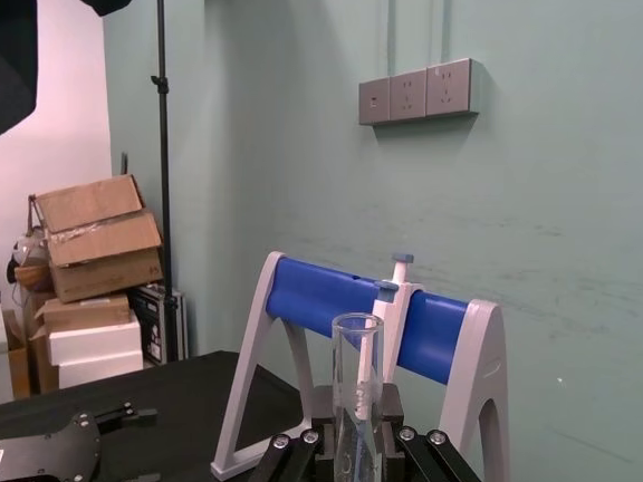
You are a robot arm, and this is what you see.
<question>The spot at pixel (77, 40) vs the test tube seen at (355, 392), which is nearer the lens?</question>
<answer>test tube seen at (355, 392)</answer>
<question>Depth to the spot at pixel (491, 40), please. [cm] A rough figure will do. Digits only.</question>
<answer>73</answer>
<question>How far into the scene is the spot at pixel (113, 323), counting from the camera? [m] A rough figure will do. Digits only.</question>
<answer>1.74</answer>
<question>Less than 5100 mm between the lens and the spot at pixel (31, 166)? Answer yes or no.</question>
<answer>Yes.</answer>
